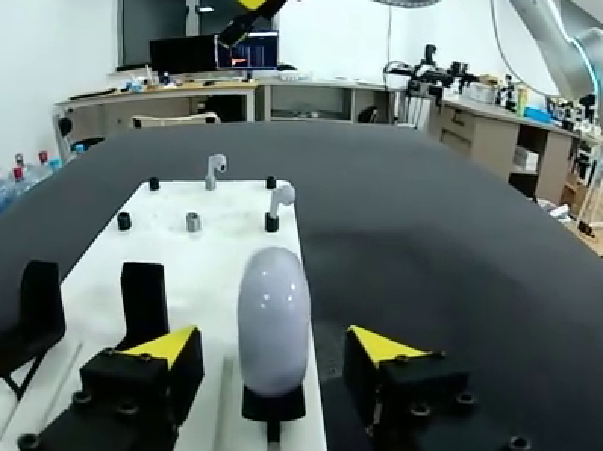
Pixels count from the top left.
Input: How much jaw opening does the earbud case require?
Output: 0.9 in
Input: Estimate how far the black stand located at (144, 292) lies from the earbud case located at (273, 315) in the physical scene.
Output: 2.8 in
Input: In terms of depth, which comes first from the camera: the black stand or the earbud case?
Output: The earbud case
